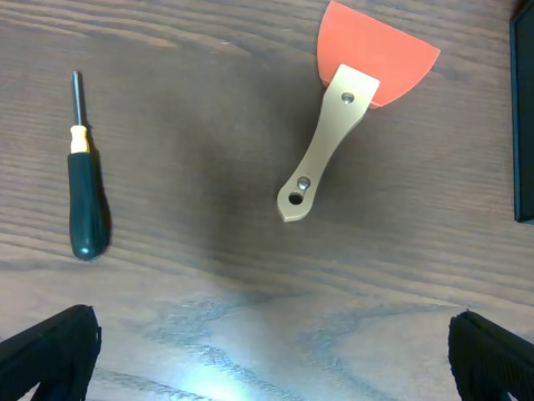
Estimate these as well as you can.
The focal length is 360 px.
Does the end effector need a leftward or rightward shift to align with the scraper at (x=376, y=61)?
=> right
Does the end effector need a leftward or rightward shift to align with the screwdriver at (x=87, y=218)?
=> left
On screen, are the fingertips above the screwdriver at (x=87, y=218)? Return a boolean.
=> False
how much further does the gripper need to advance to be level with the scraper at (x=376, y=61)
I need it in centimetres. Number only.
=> 23.5
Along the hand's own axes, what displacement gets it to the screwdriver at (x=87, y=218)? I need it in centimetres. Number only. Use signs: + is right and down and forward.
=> [-12.9, 4.7, 14.4]
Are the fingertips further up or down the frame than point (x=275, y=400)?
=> Up
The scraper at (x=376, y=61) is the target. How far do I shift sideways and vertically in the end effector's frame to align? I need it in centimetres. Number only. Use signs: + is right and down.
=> [8.0, -4.5]
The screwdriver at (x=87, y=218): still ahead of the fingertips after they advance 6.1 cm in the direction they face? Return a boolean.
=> True
